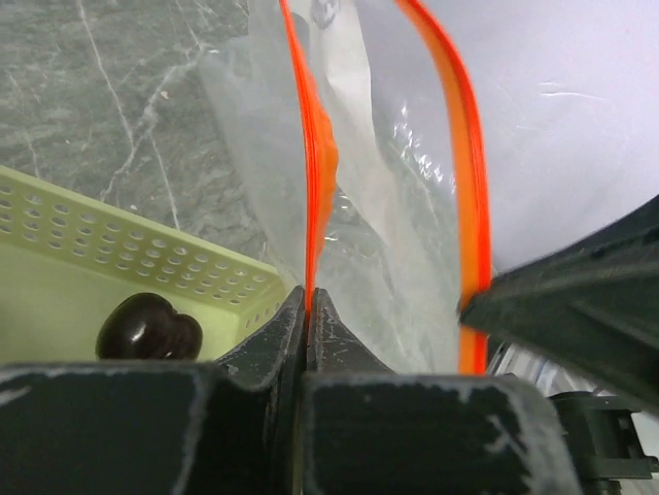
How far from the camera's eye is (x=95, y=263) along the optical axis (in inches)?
11.47

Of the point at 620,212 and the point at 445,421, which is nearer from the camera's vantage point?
the point at 445,421

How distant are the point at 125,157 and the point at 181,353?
0.197 metres

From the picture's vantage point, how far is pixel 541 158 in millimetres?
581

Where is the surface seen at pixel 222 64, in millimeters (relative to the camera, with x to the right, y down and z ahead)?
(-126, -222, 479)

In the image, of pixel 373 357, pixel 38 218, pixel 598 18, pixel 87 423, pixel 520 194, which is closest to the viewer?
pixel 87 423

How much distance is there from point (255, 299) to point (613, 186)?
512mm

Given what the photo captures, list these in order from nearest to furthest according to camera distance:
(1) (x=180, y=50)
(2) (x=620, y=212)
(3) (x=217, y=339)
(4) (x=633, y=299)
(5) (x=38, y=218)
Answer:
(4) (x=633, y=299) → (5) (x=38, y=218) → (3) (x=217, y=339) → (1) (x=180, y=50) → (2) (x=620, y=212)

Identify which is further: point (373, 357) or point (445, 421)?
point (373, 357)

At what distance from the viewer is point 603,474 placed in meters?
0.341

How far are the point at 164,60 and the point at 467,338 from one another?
0.432 meters

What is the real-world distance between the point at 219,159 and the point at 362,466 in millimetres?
419

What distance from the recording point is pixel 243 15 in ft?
1.786

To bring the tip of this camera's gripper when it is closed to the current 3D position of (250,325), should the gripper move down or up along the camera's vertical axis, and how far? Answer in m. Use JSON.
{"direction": "down", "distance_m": 0.042}

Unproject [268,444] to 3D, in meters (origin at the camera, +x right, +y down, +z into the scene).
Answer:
(-0.008, 0.026, 0.053)

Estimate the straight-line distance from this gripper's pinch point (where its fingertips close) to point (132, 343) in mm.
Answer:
161

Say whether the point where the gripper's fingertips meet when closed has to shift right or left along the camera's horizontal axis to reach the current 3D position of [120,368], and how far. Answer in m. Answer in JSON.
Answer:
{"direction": "left", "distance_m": 0.019}

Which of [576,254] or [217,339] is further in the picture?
[217,339]

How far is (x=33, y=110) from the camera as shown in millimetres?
327

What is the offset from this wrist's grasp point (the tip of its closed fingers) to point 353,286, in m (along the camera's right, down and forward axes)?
(0.026, 0.021, 0.293)

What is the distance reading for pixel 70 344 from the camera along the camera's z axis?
0.271 m

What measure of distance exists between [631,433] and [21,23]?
2.125ft

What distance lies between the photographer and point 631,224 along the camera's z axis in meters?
0.141

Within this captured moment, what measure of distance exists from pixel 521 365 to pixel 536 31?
449mm

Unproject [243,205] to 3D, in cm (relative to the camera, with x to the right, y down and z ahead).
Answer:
(-8.6, -4.5, 40.9)

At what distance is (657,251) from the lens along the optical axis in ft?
0.413

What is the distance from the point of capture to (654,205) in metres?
0.143
